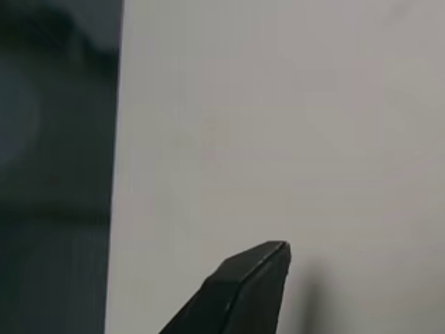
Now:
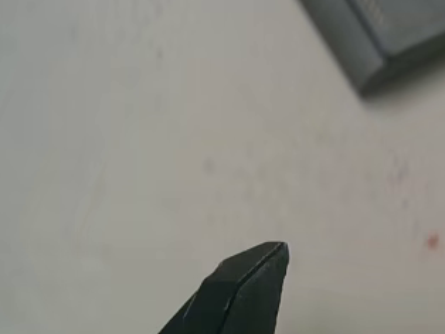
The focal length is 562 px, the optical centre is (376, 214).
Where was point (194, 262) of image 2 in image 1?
out of view
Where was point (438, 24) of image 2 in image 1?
out of view
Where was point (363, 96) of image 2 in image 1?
out of view
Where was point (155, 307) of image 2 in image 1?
out of view
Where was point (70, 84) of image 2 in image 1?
out of view
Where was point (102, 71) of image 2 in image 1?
out of view
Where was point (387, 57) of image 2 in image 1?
out of view
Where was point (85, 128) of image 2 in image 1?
out of view
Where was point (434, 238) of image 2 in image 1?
out of view
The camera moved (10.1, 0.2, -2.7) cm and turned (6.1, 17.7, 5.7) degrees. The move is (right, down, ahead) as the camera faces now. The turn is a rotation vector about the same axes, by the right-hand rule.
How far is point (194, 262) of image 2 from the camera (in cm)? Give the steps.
Match in image 1: out of view, so can't triangulate
Depth by eye: about 18.8 cm
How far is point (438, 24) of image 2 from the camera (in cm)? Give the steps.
Match in image 1: out of view, so can't triangulate
Depth by eye: about 20.6 cm
